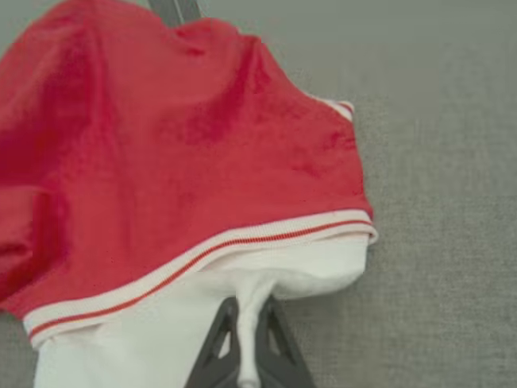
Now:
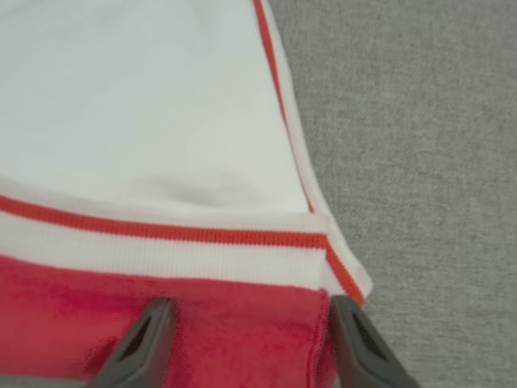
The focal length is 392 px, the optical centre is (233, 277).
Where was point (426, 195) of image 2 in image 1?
out of view
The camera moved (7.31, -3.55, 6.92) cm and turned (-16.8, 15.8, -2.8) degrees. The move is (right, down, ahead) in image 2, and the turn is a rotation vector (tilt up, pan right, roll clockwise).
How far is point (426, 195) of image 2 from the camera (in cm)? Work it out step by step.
Same point in image 1: out of view, so can't triangulate
Estimated depth ~ 11.7 cm
